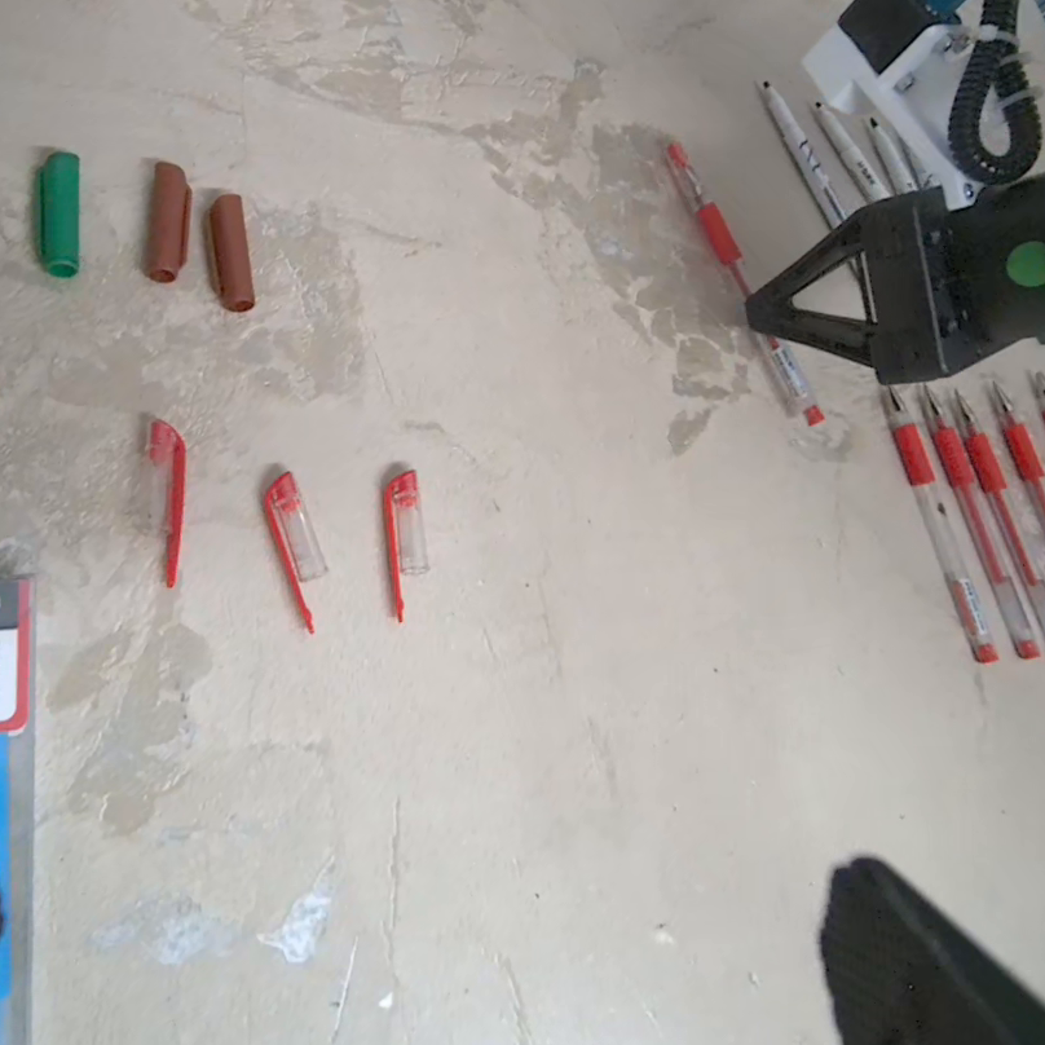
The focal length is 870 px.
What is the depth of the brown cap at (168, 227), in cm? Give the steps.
Real span ≈ 4.5 cm
Edge pixels: (164, 283), (174, 164)
Span in the image = √((174 - 164)² + (283 - 164)²) = 119 px
Depth = focal length × real span / span in the image = 870 × 4.5 / 119 = 32.9 cm
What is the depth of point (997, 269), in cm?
33.7
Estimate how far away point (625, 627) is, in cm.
34.1
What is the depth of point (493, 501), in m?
0.337
